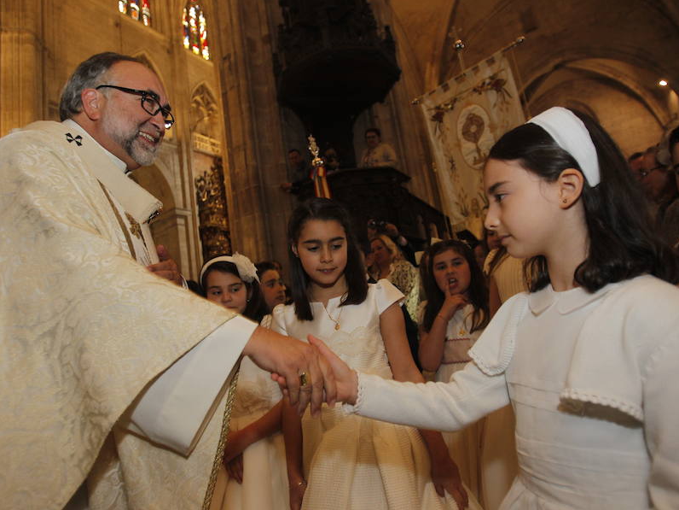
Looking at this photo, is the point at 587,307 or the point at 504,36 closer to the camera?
the point at 587,307

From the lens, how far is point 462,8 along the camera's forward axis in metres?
16.4

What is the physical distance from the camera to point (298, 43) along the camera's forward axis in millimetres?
6782

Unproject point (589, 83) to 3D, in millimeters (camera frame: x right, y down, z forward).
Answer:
(10029, -6874, 19269)

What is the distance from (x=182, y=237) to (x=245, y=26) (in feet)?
38.1

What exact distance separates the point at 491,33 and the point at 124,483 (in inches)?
713

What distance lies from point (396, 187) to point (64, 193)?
5.47m

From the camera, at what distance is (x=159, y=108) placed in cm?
202

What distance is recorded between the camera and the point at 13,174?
51.5 inches

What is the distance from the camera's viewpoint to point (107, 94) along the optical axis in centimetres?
192

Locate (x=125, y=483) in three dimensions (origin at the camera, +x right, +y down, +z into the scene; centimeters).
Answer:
(-56, 60, 122)

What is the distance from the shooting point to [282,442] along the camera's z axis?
225 cm

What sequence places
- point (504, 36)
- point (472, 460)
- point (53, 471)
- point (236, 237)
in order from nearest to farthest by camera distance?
point (53, 471) < point (472, 460) < point (236, 237) < point (504, 36)

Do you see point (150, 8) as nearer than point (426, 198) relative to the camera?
No

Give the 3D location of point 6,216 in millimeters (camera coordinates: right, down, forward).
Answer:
(-903, -104, 1265)

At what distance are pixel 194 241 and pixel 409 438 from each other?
17210 mm

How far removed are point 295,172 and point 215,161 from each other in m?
14.4

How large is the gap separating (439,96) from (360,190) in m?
1.91

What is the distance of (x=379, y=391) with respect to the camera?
1.37 metres

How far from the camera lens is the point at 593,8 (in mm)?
15259

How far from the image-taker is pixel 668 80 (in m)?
14.3

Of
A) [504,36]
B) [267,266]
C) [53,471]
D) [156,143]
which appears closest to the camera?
[53,471]

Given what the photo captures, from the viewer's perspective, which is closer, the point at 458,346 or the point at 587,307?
the point at 587,307
